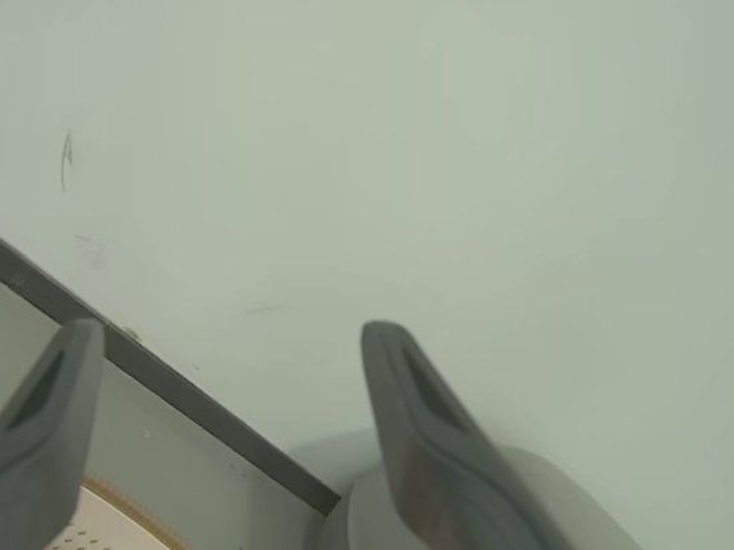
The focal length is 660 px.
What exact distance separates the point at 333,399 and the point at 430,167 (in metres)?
0.354

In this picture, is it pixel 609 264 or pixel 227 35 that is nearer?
pixel 227 35

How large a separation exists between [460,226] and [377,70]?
0.616 feet

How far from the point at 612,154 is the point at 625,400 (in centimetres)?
35.5

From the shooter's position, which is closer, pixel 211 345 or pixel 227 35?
pixel 227 35

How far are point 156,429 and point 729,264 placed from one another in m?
0.622

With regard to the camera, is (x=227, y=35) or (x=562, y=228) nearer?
(x=227, y=35)

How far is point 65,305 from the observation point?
700 mm

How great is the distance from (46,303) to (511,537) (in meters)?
0.712

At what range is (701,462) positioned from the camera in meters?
0.953

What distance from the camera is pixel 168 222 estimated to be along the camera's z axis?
65.2 cm

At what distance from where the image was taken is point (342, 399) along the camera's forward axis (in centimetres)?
85.0

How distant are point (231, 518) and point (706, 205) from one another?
60.2cm

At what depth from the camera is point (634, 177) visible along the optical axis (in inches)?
25.52

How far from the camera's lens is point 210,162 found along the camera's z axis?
609 mm

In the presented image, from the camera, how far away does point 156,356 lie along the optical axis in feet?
2.566

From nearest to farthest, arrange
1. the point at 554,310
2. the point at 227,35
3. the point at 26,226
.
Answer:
the point at 227,35 < the point at 26,226 < the point at 554,310

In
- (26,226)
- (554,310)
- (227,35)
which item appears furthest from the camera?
(554,310)

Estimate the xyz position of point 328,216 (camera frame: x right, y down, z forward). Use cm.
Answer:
(-3.9, -5.7, 65.9)

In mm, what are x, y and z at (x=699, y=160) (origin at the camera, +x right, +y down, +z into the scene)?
(292, -103, 642)

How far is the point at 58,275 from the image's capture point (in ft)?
2.254

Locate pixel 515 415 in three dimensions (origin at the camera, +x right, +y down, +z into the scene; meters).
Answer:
(0.180, 0.175, 0.874)

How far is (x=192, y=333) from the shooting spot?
76.1 centimetres
